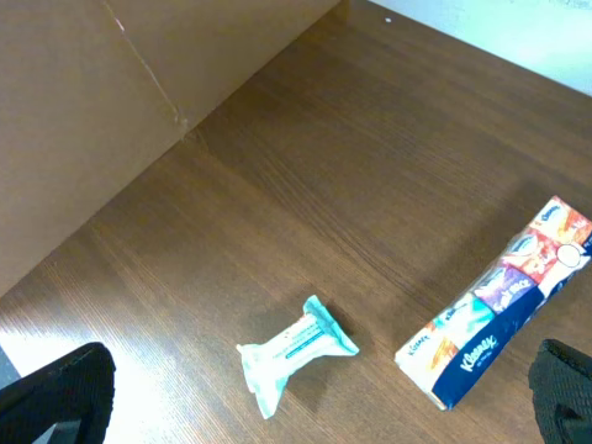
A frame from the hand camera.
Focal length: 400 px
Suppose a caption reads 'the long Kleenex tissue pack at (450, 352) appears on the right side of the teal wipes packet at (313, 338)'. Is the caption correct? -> yes
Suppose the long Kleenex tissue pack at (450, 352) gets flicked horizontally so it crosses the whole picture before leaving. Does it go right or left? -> left
